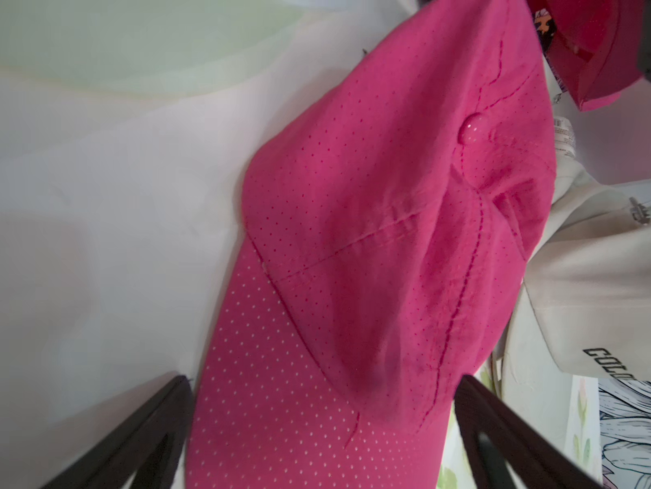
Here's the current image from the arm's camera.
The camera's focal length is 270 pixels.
Of the spot at pixel (349, 183) and the cream cap at (621, 288), the one in front from the camera's view is the spot at pixel (349, 183).
Between the spot at pixel (389, 202) and the spot at pixel (510, 43), the nearer to the camera turns out to be the spot at pixel (389, 202).
The camera sees the spot at pixel (295, 198) at a depth of 10.7 centimetres.
The estimated depth of the spot at pixel (326, 459) from the camera is 11.8 centimetres.
The segment joining the spot at pixel (349, 183) and the spot at pixel (326, 459) has a length of 10.8 centimetres.
Looking through the camera, the spot at pixel (630, 247) is about 20.7 centimetres away.
The segment joining the spot at pixel (3, 256) and the cream cap at (621, 288) has a length of 33.4 centimetres.
